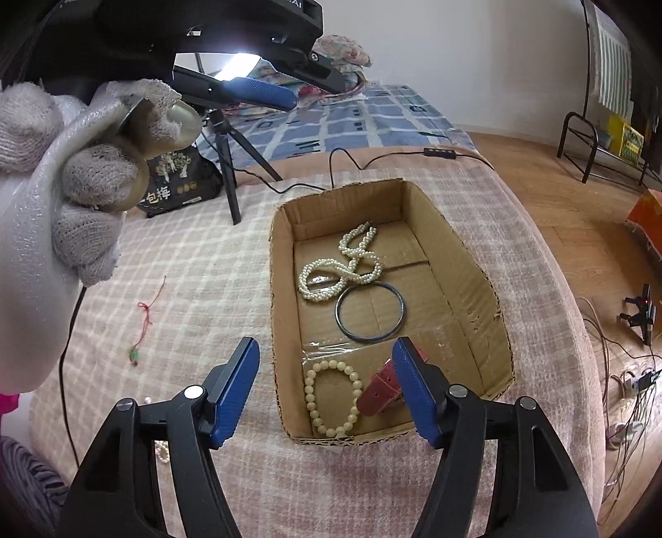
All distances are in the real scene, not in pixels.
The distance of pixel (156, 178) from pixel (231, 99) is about 45.6 cm.
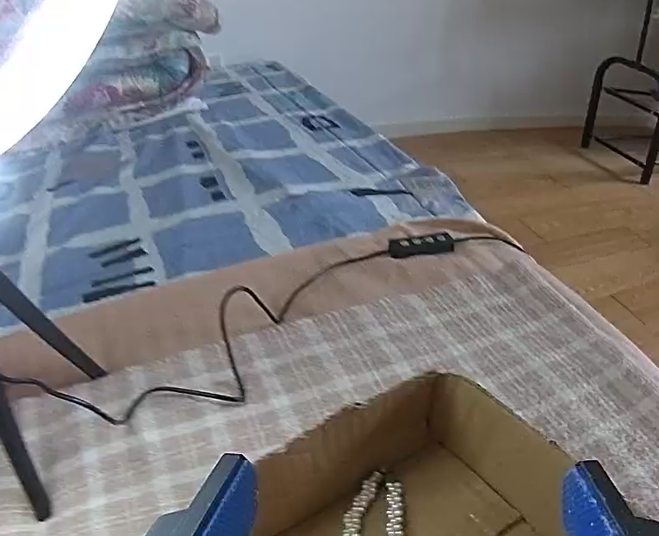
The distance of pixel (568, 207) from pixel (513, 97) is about 65.9 cm.
